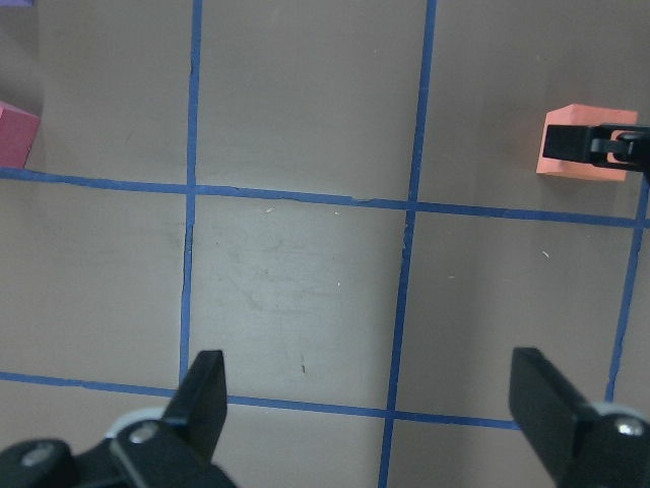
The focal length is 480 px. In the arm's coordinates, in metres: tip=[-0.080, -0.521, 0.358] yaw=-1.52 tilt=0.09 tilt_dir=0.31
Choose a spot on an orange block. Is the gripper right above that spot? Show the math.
Orange block: at (576, 114)
Going straight down, the gripper lands at: (359, 240)
Error right in the picture ≈ 0.197 m
Error up in the picture ≈ 0.121 m
Picture right, in the arm's axes = (cos(yaw), sin(yaw)) = (cos(-1.52), sin(-1.52)) = (0.051, -0.999)
Picture up, in the arm's axes = (-sin(yaw), cos(yaw)) = (0.999, 0.051)
Move = error right × picture right + error up × picture up = 0.197 × (0.051, -0.999) + 0.121 × (0.999, 0.051) = (0.131, -0.191) m
Target = tip + move = (-0.080, -0.521) + (0.131, -0.191) = (0.051, -0.712) m
Length of the move = √(0.131² + (-0.191)²) = 0.232 m
Lined up (within 0.02 m)? 0.232 ≥ 0.02, so no
